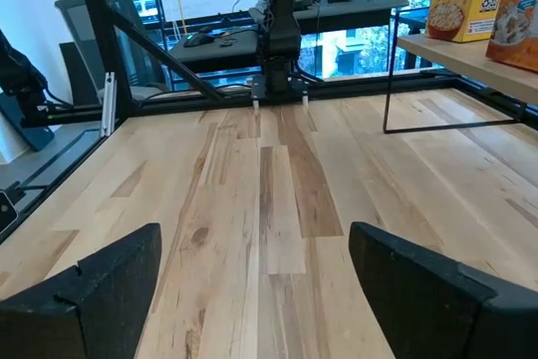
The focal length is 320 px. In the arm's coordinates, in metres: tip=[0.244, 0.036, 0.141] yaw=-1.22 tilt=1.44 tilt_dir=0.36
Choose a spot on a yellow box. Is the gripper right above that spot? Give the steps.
Yellow box: at (459, 23)
Where the gripper would land: below the picture
Offset right in the picture ≈ 0.258 m
Offset up in the picture ≈ 0.319 m
Picture right, in the arm's axes = (cos(yaw), sin(yaw)) = (cos(-1.22), sin(-1.22)) = (0.344, -0.939)
Picture up, in the arm's axes = (-sin(yaw), cos(yaw)) = (0.939, 0.344)
Move = offset right × picture right + offset up × picture up = 0.258 × (0.344, -0.939) + 0.319 × (0.939, 0.344) = (0.388, -0.133) m
New position = tip + move = (0.244, 0.036) + (0.388, -0.133) = (0.632, -0.097) m
Distance to move = √(0.388² + (-0.133)²) = 0.410 m
Lined up (within 0.02 m)? 0.410 ≥ 0.02, so no
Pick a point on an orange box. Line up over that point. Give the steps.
Orange box: at (515, 39)
Where the gripper would land: below the picture
Offset right in the picture ≈ 0.228 m
Offset up in the picture ≈ 0.199 m
Picture right, in the arm's axes = (cos(yaw), sin(yaw)) = (cos(-1.22), sin(-1.22)) = (0.344, -0.939)
Picture up, in the arm's axes = (-sin(yaw), cos(yaw)) = (0.939, 0.344)
Move = offset right × picture right + offset up × picture up = 0.228 × (0.344, -0.939) + 0.199 × (0.939, 0.344) = (0.265, -0.146) m
New position = tip + move = (0.244, 0.036) + (0.265, -0.146) = (0.509, -0.110) m
Distance to move = √(0.265² + (-0.146)²) = 0.303 m
Lined up already (within 0.02 m)? 0.303 ≥ 0.02, so no
